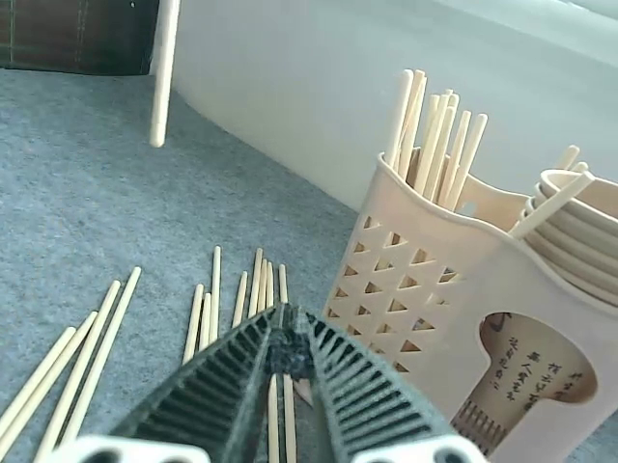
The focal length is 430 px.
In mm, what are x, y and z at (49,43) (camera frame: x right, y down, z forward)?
(-367, -257, 593)

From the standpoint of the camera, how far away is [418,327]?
0.215 meters

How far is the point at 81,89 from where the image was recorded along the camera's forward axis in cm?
58.4

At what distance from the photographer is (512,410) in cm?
20.3

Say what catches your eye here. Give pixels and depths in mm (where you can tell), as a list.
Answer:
- basket (435, 288): 203 mm
- held chopstick (162, 72)

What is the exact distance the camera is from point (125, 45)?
25.78 inches

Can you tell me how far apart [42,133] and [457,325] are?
0.451 m

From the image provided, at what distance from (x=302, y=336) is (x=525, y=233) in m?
0.111

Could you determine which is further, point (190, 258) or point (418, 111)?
point (190, 258)

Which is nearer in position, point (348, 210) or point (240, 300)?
point (240, 300)

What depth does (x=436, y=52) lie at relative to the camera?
0.449 meters

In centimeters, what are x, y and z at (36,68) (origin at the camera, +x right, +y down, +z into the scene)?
(-38.9, -22.6, 59.9)

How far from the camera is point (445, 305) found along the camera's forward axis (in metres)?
0.202

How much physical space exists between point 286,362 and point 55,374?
0.185 meters

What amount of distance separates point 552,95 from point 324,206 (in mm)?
257

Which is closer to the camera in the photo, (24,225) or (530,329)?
(530,329)

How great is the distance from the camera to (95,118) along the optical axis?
520 mm

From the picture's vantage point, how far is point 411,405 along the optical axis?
0.281 ft
